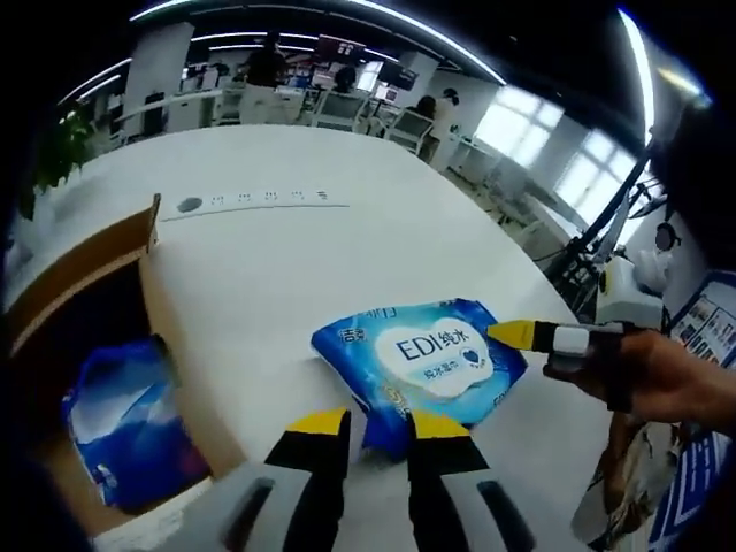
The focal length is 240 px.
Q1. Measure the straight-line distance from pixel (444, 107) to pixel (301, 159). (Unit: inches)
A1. 108.7 in

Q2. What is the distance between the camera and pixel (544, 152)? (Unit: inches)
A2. 106.3 in

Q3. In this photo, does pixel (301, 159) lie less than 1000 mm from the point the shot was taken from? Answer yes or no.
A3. yes

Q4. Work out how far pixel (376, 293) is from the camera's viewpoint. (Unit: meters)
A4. 0.261 m

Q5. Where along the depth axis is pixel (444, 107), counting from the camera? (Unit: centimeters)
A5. 213.5 cm

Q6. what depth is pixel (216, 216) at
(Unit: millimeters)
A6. 254 mm

